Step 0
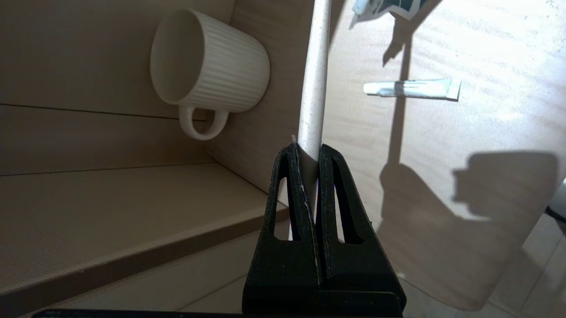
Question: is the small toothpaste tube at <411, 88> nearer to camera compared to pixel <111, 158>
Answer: yep

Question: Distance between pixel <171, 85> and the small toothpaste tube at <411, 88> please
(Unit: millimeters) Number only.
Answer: 228

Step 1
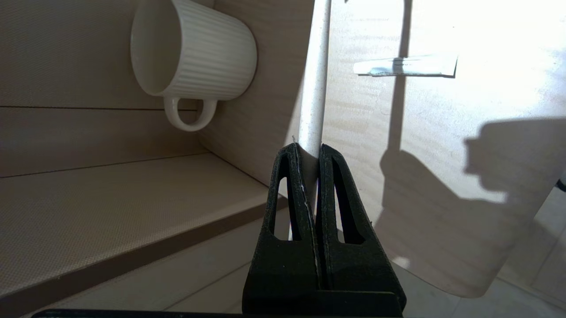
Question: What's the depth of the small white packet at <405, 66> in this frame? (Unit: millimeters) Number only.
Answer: 219

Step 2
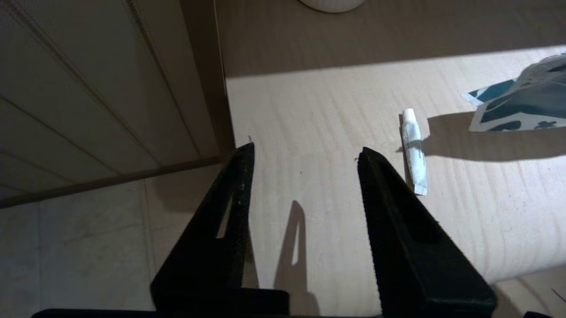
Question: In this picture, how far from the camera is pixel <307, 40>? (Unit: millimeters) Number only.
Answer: 265

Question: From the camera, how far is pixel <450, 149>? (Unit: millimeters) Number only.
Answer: 248

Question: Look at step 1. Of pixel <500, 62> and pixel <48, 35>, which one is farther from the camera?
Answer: pixel <48, 35>

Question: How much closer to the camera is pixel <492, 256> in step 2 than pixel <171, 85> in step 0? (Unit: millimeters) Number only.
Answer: 67

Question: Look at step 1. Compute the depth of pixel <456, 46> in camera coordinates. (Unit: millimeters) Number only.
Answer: 201

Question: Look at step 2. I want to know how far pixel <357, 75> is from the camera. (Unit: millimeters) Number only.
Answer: 259

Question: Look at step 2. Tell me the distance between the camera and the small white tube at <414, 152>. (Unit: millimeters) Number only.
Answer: 240

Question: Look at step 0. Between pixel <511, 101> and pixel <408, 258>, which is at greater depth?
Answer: pixel <408, 258>

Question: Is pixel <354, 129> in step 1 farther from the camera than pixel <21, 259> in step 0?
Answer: yep

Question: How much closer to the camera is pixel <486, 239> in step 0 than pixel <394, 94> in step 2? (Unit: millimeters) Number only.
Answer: 41

